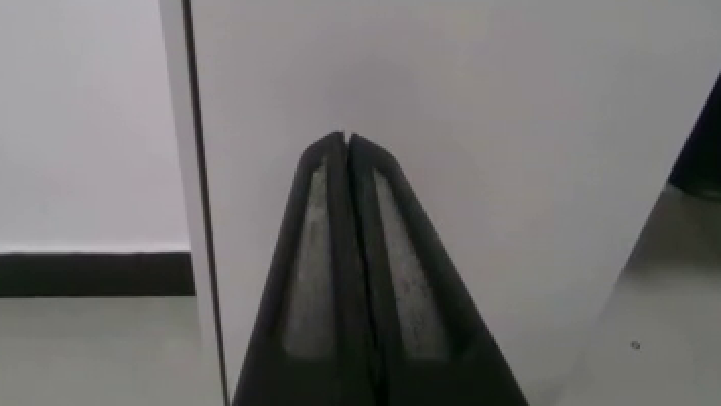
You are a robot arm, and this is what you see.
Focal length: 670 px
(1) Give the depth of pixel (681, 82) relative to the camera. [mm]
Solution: around 336 millimeters
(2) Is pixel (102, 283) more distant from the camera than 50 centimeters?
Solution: yes
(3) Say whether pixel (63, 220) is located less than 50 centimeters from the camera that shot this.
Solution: no
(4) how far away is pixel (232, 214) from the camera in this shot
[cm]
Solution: around 34.9 centimeters
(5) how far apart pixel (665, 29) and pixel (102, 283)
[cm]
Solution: around 69.0 centimeters
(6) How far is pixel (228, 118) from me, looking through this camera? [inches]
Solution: around 12.2 inches
